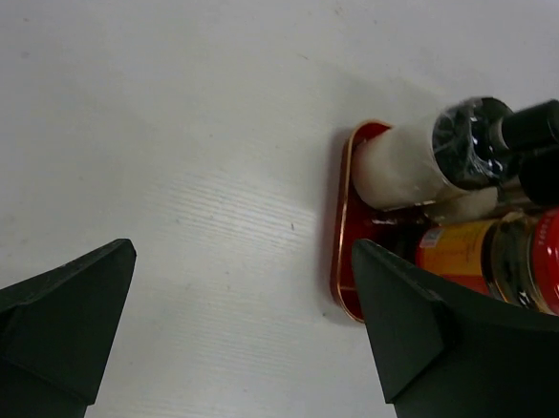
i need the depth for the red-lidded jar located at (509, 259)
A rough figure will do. The depth is 0.21 m.
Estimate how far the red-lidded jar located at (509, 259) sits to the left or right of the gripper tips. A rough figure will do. 0.15 m to the right.
